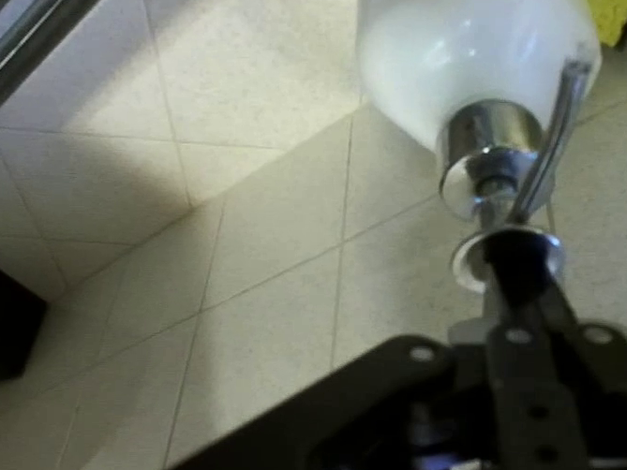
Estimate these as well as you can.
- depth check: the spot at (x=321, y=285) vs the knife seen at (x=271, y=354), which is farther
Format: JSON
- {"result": null}
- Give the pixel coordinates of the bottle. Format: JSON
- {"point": [472, 19]}
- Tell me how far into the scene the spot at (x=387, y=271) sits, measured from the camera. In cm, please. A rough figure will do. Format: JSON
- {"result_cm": 31}
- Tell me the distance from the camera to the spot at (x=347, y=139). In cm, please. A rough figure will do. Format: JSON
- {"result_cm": 38}
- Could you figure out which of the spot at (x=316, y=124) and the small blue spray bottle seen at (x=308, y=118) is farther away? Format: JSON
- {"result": null}
